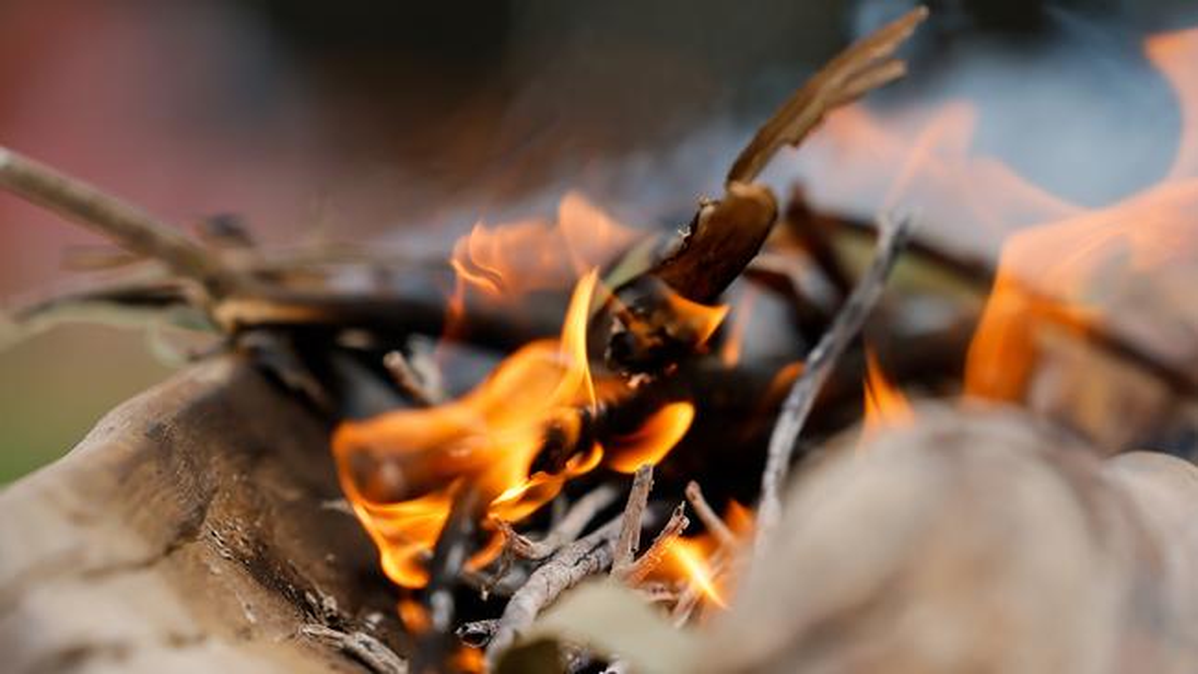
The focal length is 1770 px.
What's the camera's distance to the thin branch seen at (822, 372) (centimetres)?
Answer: 45.8 cm.
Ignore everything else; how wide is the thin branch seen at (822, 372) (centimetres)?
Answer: 0.6 cm.
